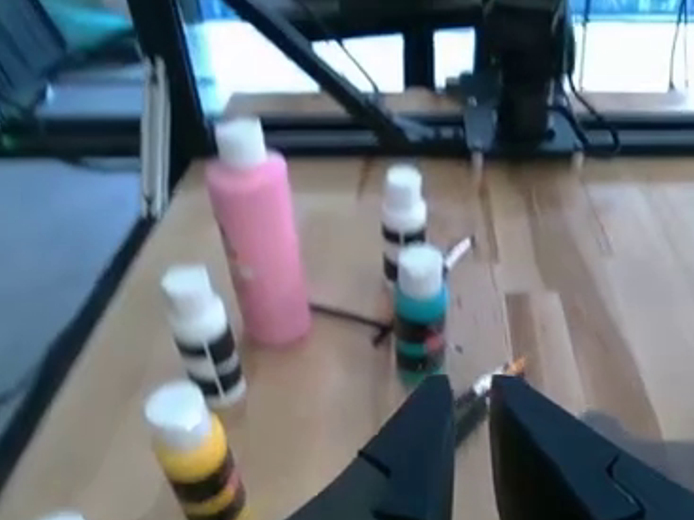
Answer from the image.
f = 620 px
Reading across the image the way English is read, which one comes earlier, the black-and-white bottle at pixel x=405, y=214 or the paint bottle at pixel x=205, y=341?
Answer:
the paint bottle
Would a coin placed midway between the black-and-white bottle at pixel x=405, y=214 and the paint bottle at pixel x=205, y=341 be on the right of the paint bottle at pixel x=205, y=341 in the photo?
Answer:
yes
